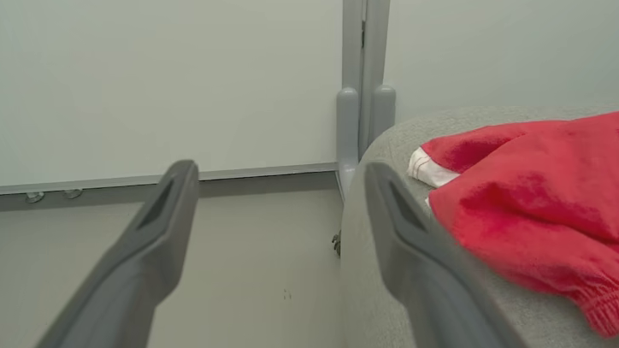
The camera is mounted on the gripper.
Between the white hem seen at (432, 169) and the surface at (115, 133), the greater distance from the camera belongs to the surface at (115, 133).
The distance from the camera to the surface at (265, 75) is 720 millimeters.
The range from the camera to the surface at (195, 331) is 628 millimeters.
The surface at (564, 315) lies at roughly 239 millimeters from the camera.
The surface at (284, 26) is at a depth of 675 millimeters.
